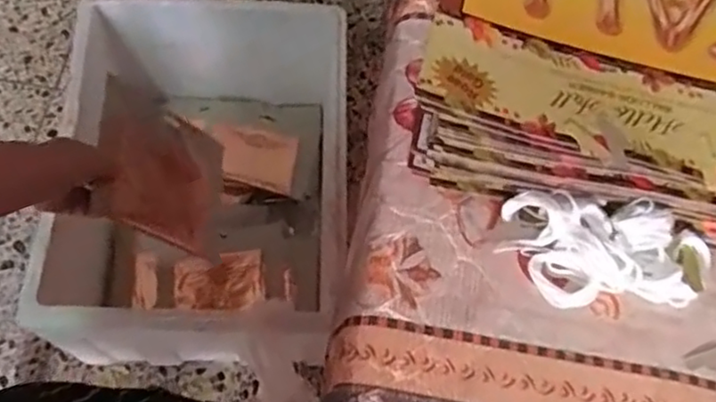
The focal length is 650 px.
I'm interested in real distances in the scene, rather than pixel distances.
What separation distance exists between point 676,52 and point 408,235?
0.164 metres

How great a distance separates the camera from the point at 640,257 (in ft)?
1.097

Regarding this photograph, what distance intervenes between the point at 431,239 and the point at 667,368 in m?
0.131

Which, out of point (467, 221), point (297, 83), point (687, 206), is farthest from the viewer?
point (297, 83)

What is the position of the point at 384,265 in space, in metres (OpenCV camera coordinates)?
(0.013, 0.033, 0.332)

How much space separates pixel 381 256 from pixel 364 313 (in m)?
0.031

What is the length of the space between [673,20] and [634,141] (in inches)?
3.12

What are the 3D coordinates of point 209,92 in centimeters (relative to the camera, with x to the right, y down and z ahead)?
(-24.2, -17.7, 105.2)

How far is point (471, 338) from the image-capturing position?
32.2 cm

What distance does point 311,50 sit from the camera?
92.1 centimetres

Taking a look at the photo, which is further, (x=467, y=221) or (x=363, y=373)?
(x=467, y=221)

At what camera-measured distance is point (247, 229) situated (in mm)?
998

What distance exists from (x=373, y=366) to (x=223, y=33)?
2.288 feet

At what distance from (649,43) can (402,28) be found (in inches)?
5.45

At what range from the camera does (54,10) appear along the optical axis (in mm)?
1174

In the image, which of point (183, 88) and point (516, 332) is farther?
point (183, 88)

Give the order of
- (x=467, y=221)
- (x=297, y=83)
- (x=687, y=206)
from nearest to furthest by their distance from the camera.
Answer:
(x=687, y=206) → (x=467, y=221) → (x=297, y=83)

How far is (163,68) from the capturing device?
37.69 inches

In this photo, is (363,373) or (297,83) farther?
(297,83)

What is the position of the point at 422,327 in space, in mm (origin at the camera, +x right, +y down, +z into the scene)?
(32, 63, 323)

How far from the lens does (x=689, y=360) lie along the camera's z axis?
1.065ft

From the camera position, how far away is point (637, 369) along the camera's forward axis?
0.322 meters

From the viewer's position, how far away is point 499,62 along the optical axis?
316mm
